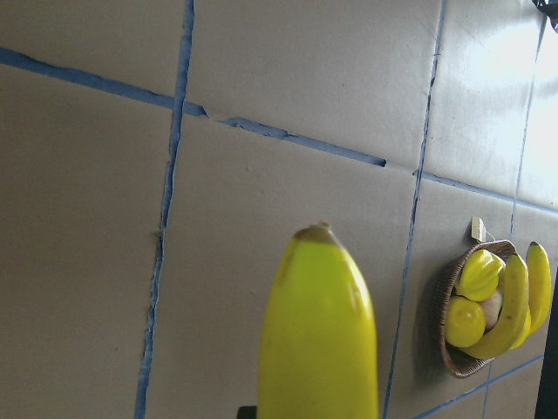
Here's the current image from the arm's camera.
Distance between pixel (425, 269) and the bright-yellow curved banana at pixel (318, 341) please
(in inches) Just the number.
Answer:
23.0
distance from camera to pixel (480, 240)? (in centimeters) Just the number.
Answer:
74.5
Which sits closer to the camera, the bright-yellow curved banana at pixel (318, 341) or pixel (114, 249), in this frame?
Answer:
bright-yellow curved banana at pixel (318, 341)
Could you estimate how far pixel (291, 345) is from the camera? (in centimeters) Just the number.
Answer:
10.9
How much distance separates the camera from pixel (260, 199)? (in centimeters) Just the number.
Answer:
40.9
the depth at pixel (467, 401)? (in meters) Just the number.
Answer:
0.811
